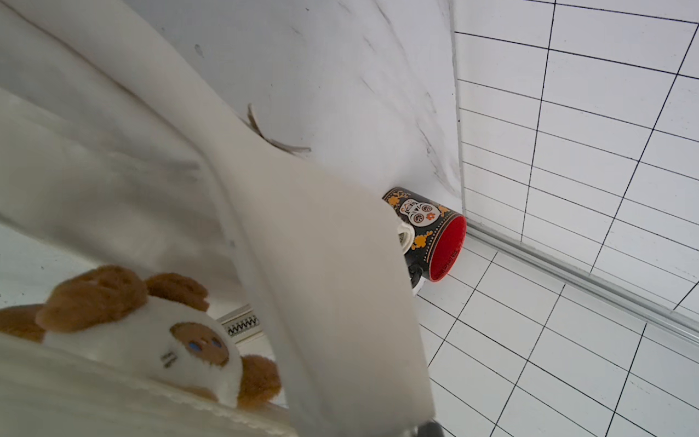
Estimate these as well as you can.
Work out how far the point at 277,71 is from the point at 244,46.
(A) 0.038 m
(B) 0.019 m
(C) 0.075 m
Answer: (A) 0.038 m
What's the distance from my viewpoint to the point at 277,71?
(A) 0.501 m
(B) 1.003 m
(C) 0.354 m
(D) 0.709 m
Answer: (C) 0.354 m
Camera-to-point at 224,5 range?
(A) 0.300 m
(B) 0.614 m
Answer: (A) 0.300 m
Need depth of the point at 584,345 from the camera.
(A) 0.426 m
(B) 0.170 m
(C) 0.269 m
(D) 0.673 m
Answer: (D) 0.673 m
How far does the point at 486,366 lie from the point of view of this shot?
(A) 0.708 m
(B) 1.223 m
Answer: (A) 0.708 m
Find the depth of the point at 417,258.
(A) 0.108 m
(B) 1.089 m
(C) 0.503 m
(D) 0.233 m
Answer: (C) 0.503 m
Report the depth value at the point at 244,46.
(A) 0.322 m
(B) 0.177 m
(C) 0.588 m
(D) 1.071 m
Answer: (A) 0.322 m
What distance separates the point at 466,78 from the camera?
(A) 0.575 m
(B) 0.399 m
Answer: (A) 0.575 m
